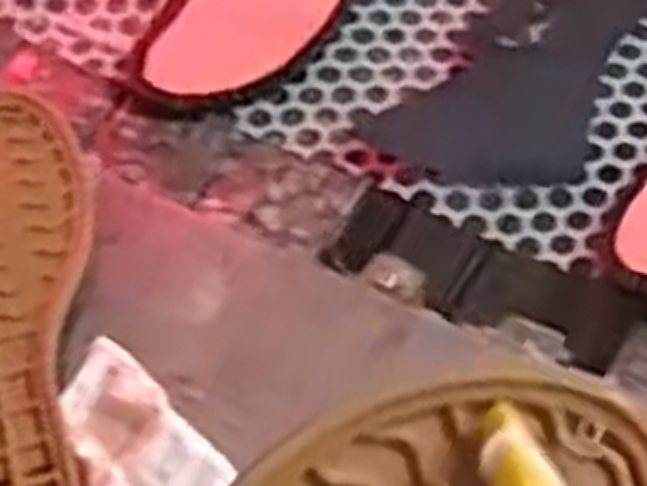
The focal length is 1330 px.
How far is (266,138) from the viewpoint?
2.037 feet

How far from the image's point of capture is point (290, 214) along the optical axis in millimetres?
594

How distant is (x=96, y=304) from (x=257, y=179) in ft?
0.339

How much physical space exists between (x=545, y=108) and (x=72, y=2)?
0.800 feet

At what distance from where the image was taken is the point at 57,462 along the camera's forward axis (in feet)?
1.594

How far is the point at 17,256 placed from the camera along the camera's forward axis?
1.781 feet

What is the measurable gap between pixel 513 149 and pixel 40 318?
0.221 meters

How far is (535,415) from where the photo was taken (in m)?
0.284

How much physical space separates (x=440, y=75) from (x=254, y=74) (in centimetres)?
8.8

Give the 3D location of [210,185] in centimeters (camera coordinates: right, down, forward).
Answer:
(-5.0, -2.6, 60.8)

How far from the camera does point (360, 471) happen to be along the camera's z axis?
0.274m

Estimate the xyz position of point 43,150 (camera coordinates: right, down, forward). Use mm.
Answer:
(-115, -38, 569)

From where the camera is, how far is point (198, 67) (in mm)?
641

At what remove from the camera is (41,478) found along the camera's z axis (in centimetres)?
48.3

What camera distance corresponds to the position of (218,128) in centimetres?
62.6

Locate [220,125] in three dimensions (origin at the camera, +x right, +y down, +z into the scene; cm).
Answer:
(-4.7, -5.4, 62.6)
